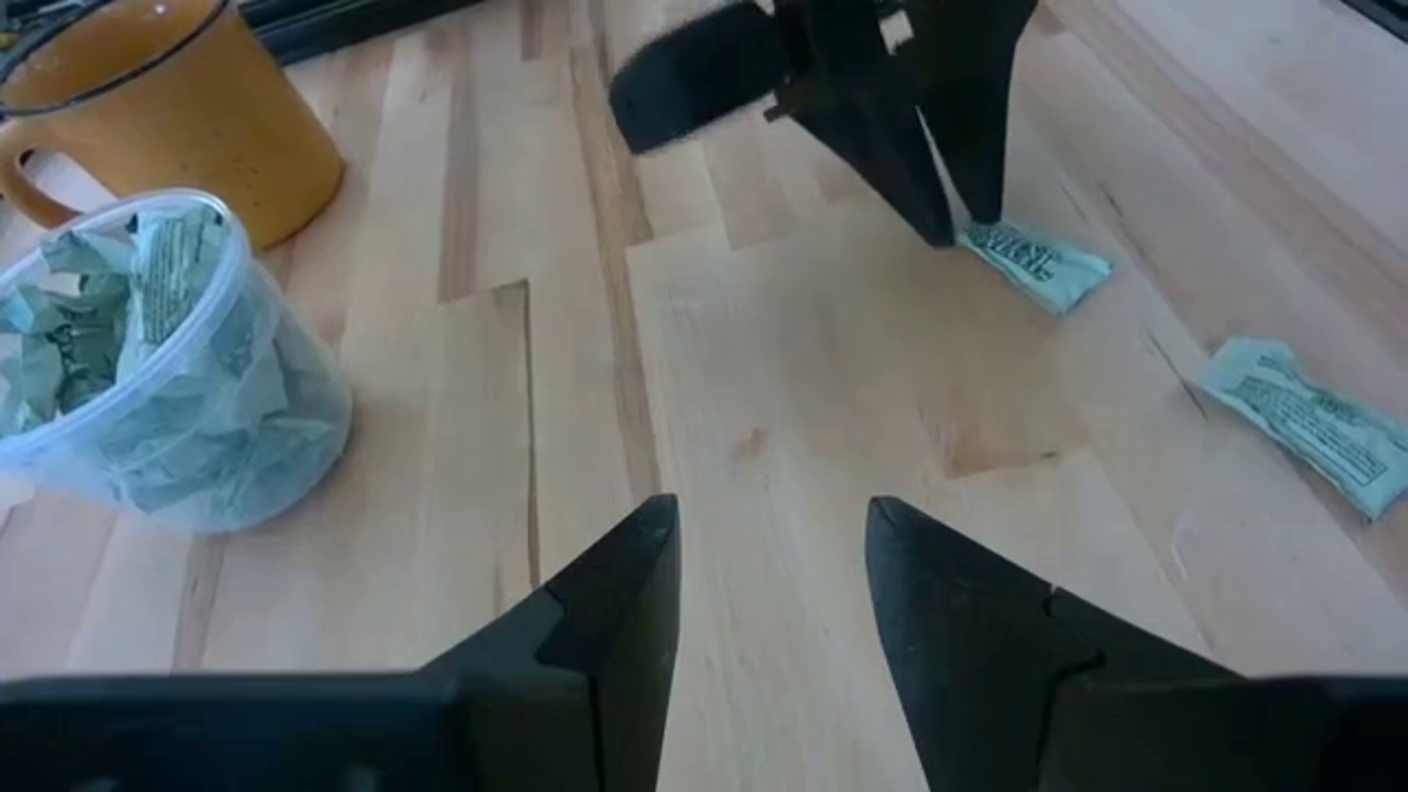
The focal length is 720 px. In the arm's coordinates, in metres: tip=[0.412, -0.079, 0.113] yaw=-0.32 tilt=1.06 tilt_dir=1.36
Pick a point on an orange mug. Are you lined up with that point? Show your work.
Orange mug: at (148, 91)
Going straight down, the gripper lands at: (825, 720)
Offset right in the image ~ -0.245 m
Offset up in the image ~ 0.228 m
Image right, in the arm's axes = (cos(yaw), sin(yaw)) = (cos(-0.32), sin(-0.32)) = (0.949, -0.315)
Image up, in the arm's axes = (-sin(yaw), cos(yaw)) = (0.315, 0.949)
Move = offset right * image right + offset up * image up = -0.245 * (0.949, -0.315) + 0.228 * (0.315, 0.949) = (-0.161, 0.294) m
New position = tip + move = (0.412, -0.079) + (-0.161, 0.294) = (0.251, 0.215) m
Distance to move = sqrt((-0.161)**2 + 0.294**2) = 0.335 m
Lined up (within 0.02 m)? 0.335 >= 0.02, so no
